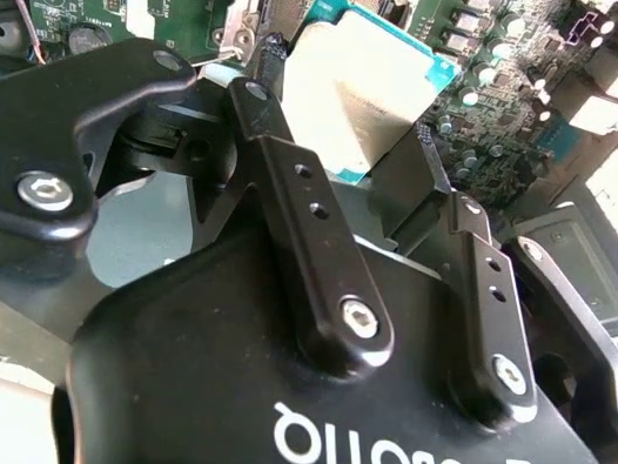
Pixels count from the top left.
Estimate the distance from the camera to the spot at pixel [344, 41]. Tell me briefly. The depth is 131 mm.
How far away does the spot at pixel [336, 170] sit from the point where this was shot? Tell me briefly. The camera is 148 mm from the spot at pixel [336, 170].
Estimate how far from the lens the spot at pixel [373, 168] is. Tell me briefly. It's about 149 mm away.
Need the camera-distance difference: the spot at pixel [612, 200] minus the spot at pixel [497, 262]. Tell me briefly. By about 153 mm.
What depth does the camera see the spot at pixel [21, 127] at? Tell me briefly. I'd say 63 mm.
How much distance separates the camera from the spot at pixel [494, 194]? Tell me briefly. That's 319 mm.
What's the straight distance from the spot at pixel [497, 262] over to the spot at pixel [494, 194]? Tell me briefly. That's roughly 245 mm.
